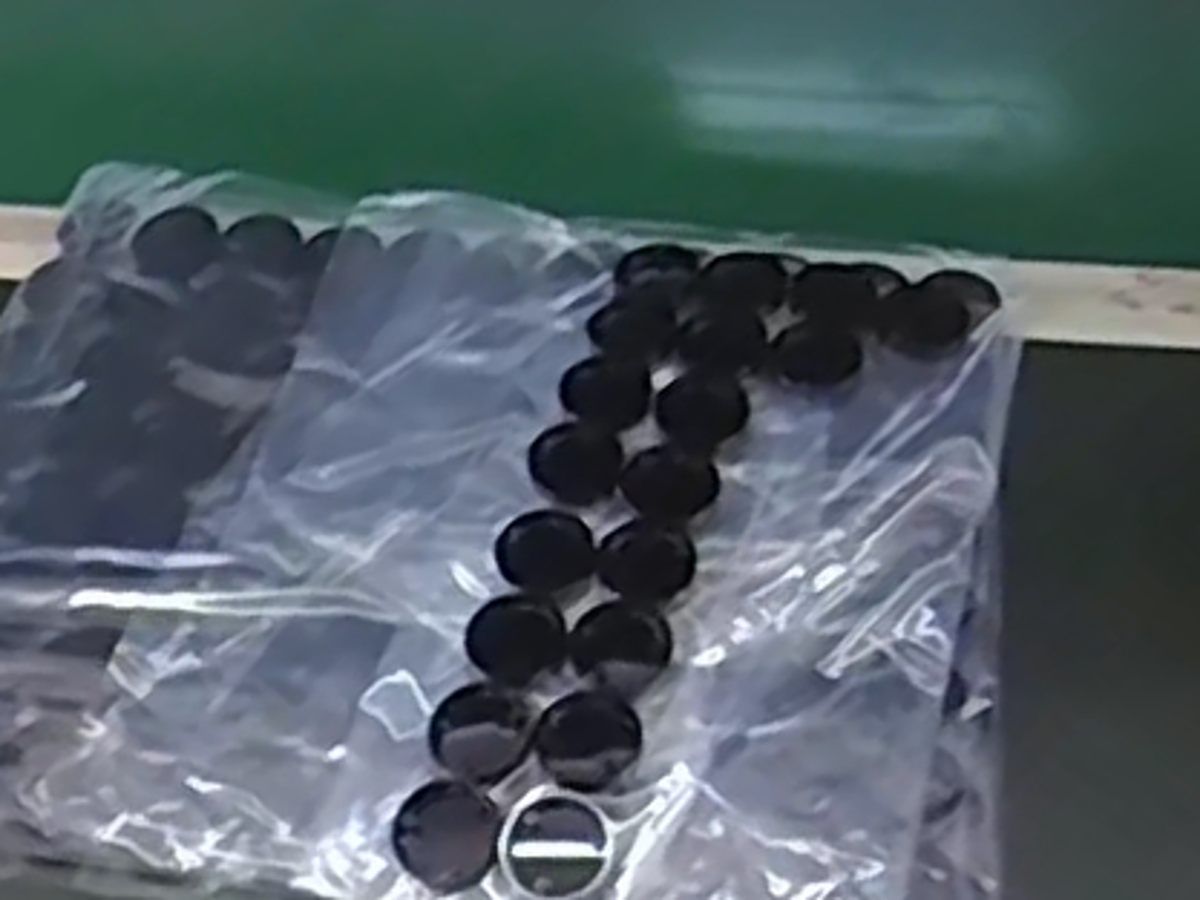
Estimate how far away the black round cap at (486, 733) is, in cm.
50.3
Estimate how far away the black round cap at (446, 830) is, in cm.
49.1
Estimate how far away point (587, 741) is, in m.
0.496
